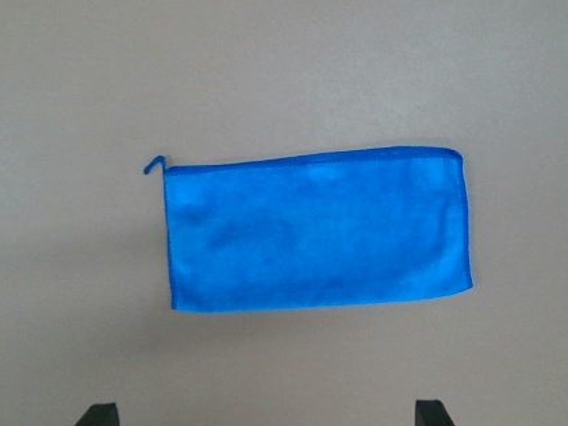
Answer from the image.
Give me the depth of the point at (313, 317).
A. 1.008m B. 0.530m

B.

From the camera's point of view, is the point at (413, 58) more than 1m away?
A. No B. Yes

A.

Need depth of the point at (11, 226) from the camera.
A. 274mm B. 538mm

B.

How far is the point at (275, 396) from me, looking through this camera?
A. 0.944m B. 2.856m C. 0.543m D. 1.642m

C.

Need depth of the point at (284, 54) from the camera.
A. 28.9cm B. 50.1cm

B.

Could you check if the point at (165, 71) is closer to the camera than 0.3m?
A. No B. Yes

A.

